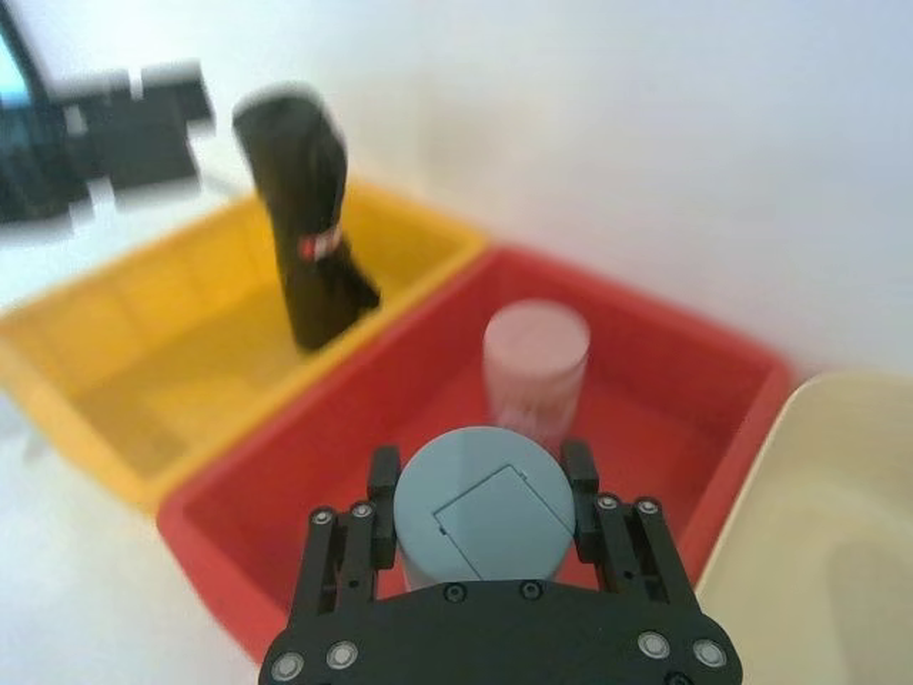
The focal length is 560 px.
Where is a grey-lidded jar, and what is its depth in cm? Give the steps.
Pixel: (484, 507)
Opposite edges: (393, 510), (573, 498)
Size in pixels = √((573 − 393)² + (510 − 498)²) = 180 px
Real size ≈ 4.6 cm
Depth = focal length × real size / size in pixels = 560 × 4.6 / 180 = 14.3 cm
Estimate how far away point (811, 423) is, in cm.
26.6
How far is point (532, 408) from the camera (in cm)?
26.6
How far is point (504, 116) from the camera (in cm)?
31.8
